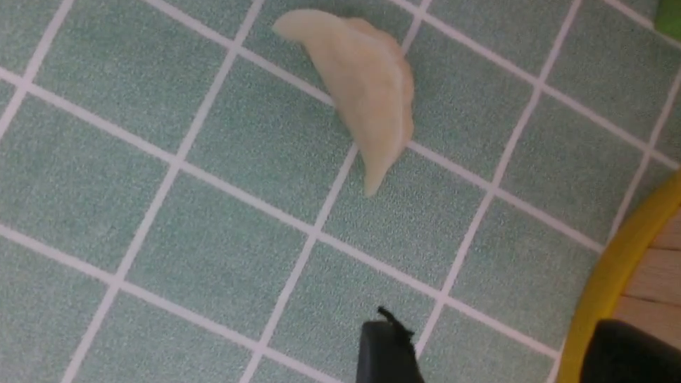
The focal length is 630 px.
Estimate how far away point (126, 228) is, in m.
0.19
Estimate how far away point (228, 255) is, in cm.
19.3
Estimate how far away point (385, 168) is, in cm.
19.6
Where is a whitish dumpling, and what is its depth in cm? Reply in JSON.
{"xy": [356, 56], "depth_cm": 18.2}
